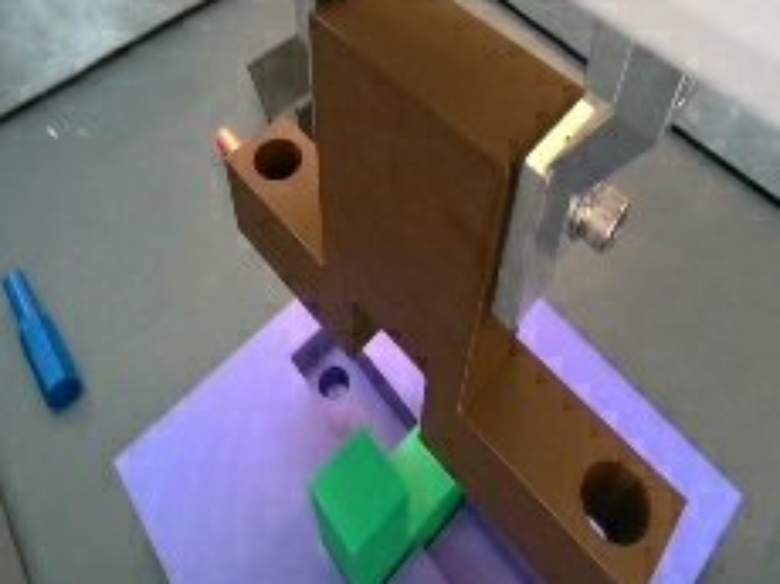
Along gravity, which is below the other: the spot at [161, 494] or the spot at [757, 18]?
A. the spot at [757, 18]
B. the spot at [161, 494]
B
